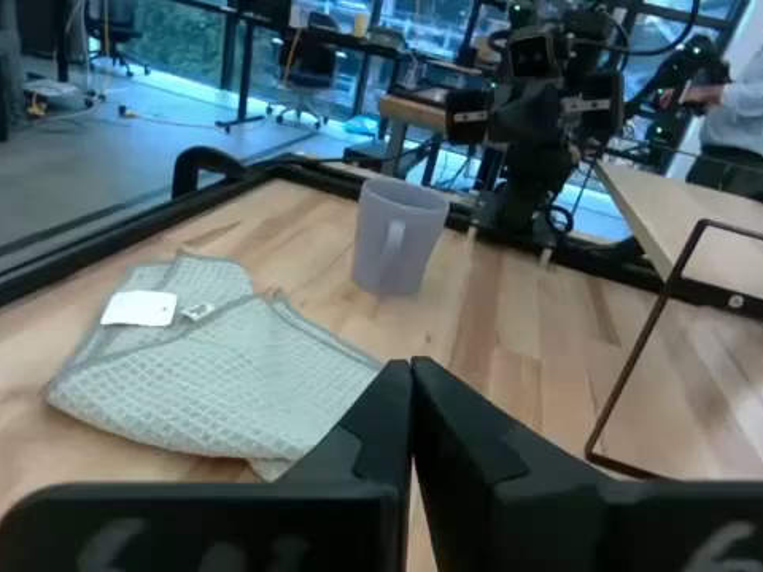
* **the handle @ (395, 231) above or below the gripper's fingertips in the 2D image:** above
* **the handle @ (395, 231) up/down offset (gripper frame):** 5.5 cm down
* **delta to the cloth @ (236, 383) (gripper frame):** 8.7 cm left, 10.7 cm down, 18.4 cm forward
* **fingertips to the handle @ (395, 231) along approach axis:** 37.3 cm
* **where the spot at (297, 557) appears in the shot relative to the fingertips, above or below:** below
